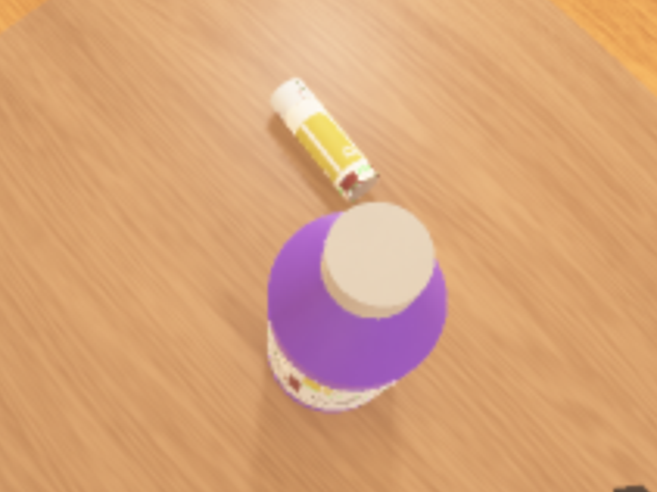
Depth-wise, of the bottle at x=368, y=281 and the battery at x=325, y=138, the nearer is the bottle.
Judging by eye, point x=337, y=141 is 31.1 cm from the camera.
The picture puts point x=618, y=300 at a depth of 31.9 cm.
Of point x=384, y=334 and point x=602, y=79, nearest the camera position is point x=384, y=334.
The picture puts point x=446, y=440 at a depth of 28.5 cm.
